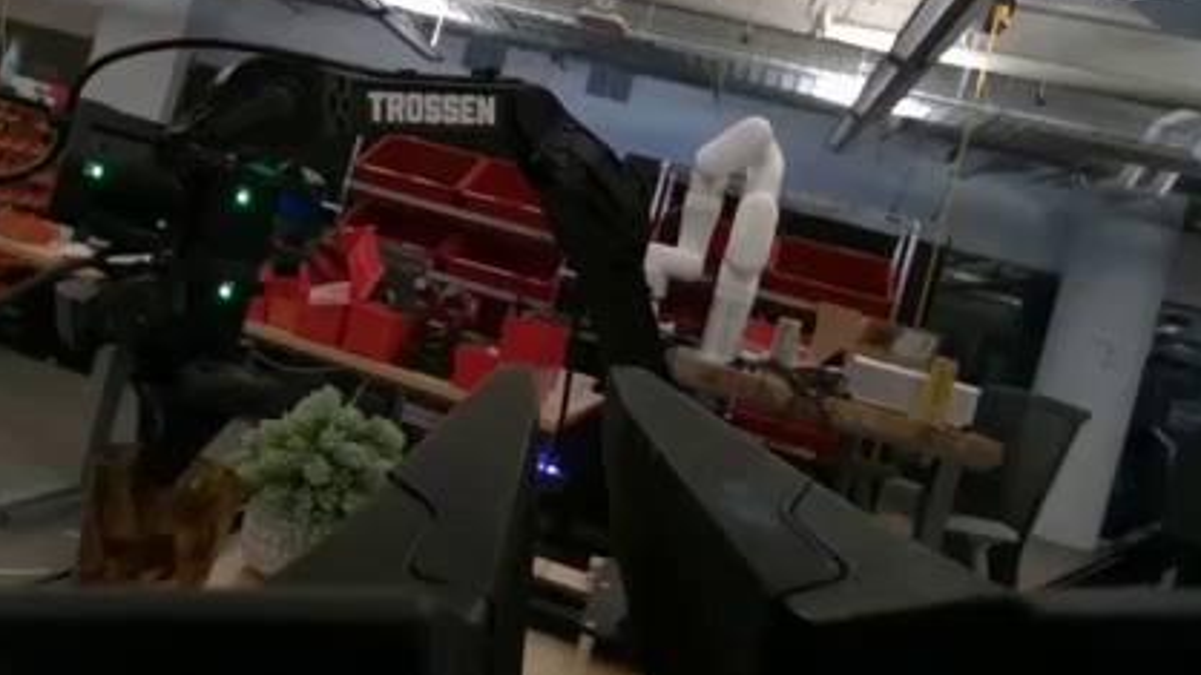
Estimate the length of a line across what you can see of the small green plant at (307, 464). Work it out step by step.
Actual size ≈ 9.9 cm
Opposite edges: (268, 503), (360, 412)
Apparent size = √((360 − 268)² + (503 − 412)²) = 129 px
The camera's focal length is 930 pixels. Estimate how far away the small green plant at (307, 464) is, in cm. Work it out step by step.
Depth = focal length × actual size / apparent size = 930 × 9.9 / 129 = 71.4 cm
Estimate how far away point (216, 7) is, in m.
5.48
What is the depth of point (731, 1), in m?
4.55
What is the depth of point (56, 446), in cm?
361.9
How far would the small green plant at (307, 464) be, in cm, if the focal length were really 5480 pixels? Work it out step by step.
Depth = focal length × actual size / apparent size = 5480 × 9.9 / 129 = 420.6 cm
